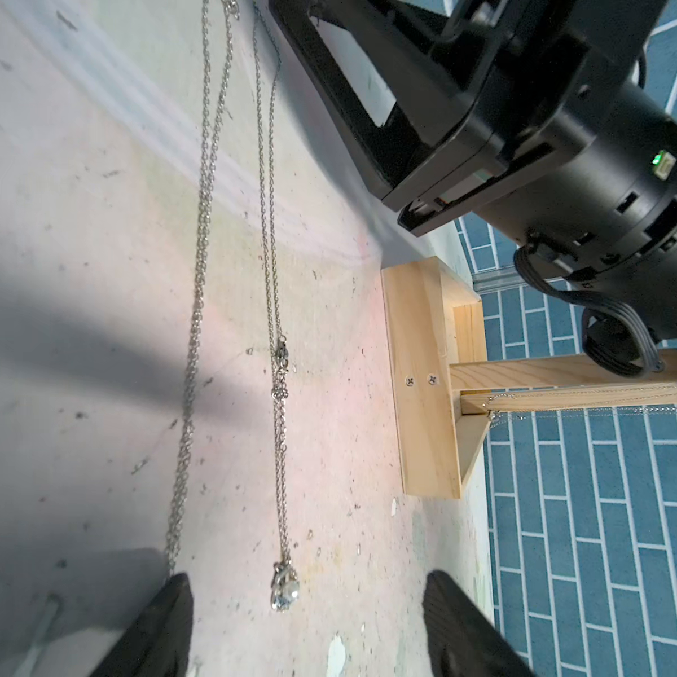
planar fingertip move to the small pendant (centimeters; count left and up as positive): (1, -4)
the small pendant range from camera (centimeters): 14
